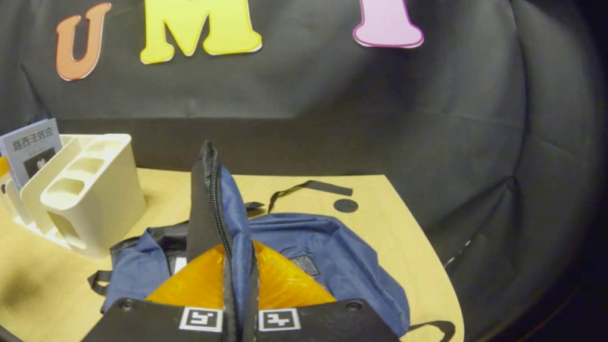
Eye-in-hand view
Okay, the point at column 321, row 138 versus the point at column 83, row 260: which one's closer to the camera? The point at column 83, row 260, I think.
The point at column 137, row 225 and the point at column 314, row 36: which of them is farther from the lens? the point at column 314, row 36
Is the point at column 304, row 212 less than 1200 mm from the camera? Yes.
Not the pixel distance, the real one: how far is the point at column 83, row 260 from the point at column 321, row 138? It comes to 585 mm.
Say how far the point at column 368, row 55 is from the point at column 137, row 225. I get 627 mm.
